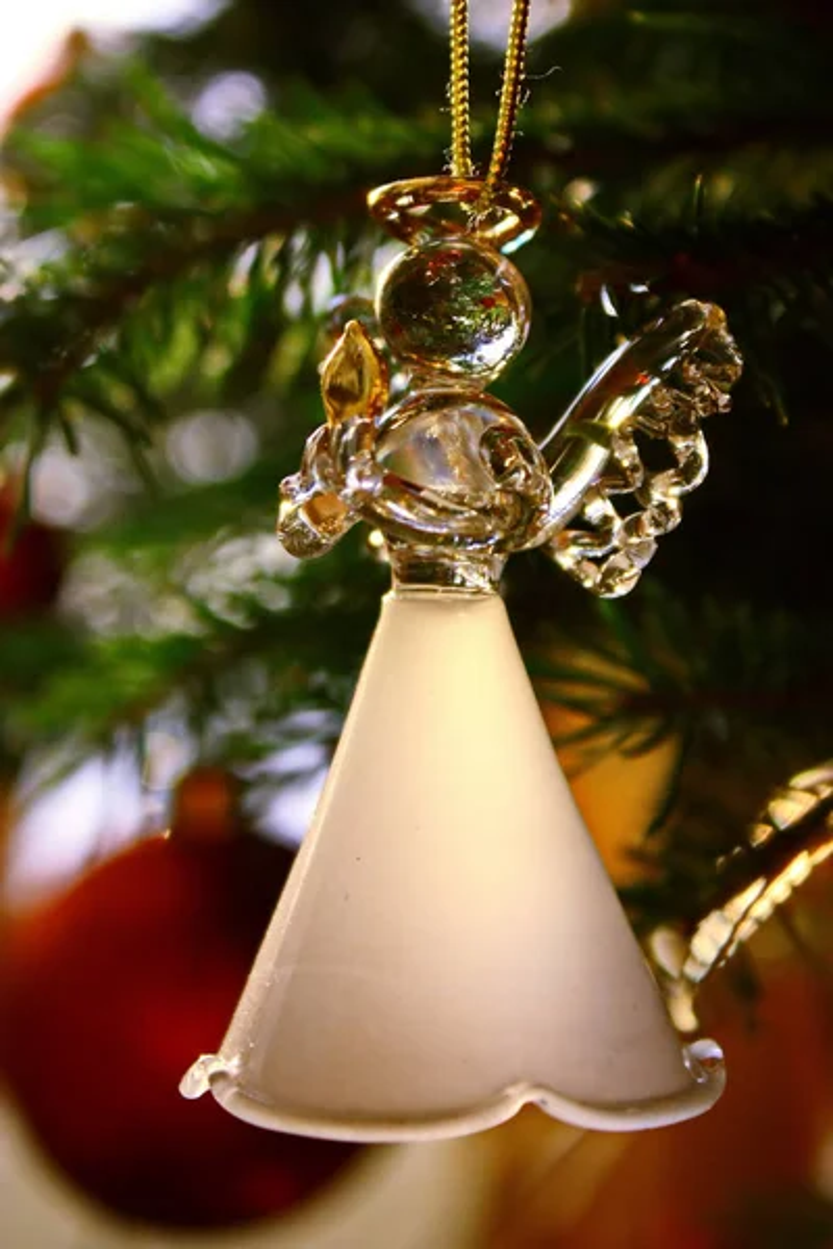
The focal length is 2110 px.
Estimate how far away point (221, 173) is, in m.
0.218
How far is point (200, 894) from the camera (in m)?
0.234
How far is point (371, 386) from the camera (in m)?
0.174
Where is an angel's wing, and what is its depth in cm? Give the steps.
Pixel: (613, 452)
Endpoints: (575, 577), (702, 304)
Size in pixels = sqrt((702 - 575)^2 + (577 - 304)^2) = 301 px
True size ≈ 2.6 cm
Depth = focal length * true size / size in pixels = 2110 * 2.6 / 301 = 18.2 cm
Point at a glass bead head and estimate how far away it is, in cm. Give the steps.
Pixel: (455, 309)
Endpoints: (380, 286), (527, 332)
Size in pixels = sqrt((527 - 380)^2 + (332 - 286)^2) = 154 px
True size ≈ 1.3 cm
Depth = focal length * true size / size in pixels = 2110 * 1.3 / 154 = 17.8 cm
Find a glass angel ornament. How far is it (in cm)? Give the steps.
Pixel: (459, 746)
Endpoints: (425, 1137), (509, 205)
Size in pixels = sqrt((509 - 425)^2 + (1137 - 205)^2) = 936 px
True size ≈ 7.7 cm
Depth = focal length * true size / size in pixels = 2110 * 7.7 / 936 = 17.4 cm
